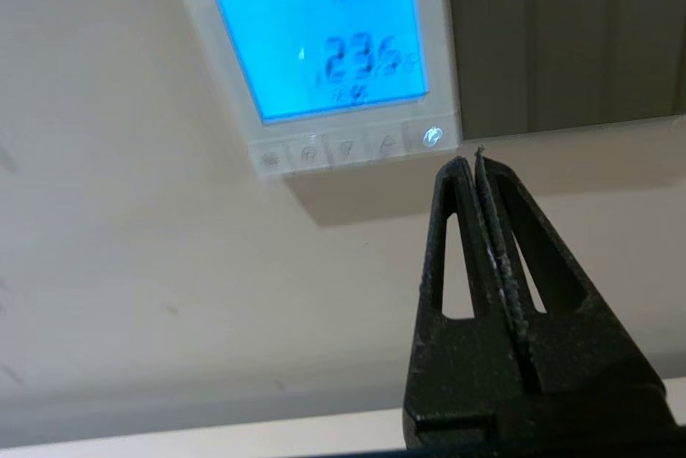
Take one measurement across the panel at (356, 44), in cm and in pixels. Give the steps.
Physical span: about 8.4 cm
Endpoints: (208, 59), (450, 36)
Apparent span = sqrt((450 - 208)^2 + (59 - 36)^2) = 243 px
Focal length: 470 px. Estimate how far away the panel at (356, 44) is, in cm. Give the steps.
Distance = focal length * physical span / apparent span = 470 * 8.4 / 243 = 16.2 cm
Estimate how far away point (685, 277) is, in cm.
25.6
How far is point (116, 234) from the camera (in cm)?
23.0
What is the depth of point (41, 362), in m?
0.29
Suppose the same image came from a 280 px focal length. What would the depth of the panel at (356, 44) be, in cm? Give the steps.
Distance = focal length * physical span / apparent span = 280 * 8.4 / 243 = 9.7 cm
